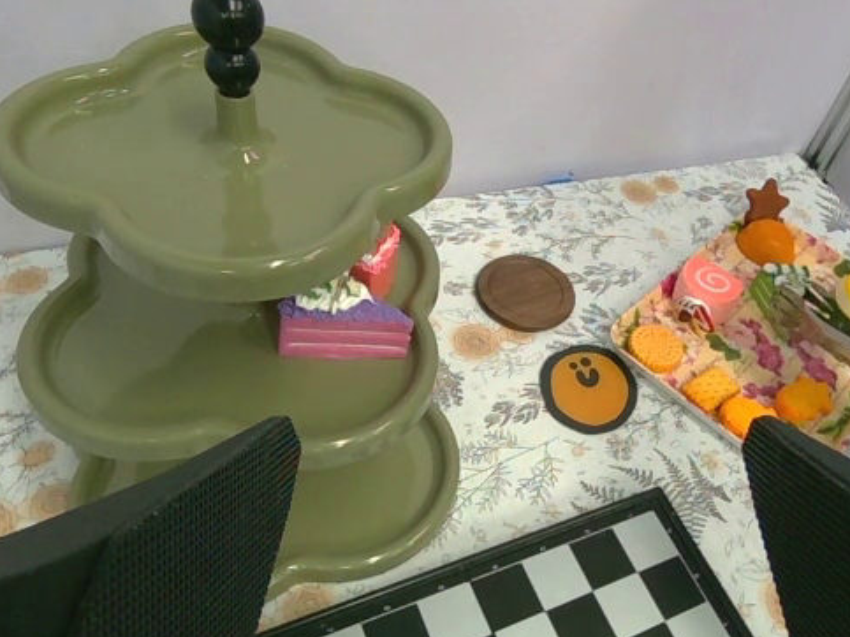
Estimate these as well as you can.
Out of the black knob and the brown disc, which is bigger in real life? the brown disc
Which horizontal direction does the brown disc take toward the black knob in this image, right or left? left
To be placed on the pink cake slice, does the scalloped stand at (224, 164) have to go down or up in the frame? down
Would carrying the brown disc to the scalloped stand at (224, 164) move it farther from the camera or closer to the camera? closer
